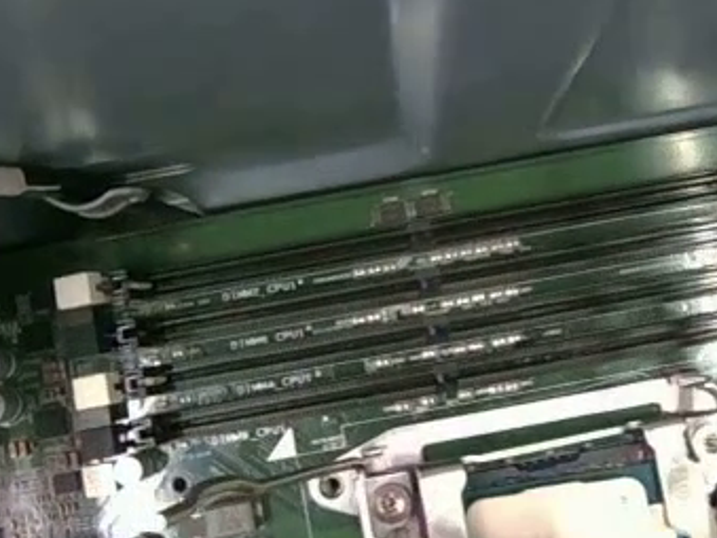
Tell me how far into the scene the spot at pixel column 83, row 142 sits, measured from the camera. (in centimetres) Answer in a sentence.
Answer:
The distance from the camera to the spot at pixel column 83, row 142 is 14.0 cm.
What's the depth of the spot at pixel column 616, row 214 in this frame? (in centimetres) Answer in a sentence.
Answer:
The spot at pixel column 616, row 214 is at a depth of 18.0 cm.
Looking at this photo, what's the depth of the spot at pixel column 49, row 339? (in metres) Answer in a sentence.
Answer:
In this image, the depth of the spot at pixel column 49, row 339 is roughly 0.188 m.
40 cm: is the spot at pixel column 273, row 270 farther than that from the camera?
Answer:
no
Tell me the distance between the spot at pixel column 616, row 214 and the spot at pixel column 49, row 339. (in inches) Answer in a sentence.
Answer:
The distance from the spot at pixel column 616, row 214 to the spot at pixel column 49, row 339 is 5.0 in.
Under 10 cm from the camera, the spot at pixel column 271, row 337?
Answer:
no
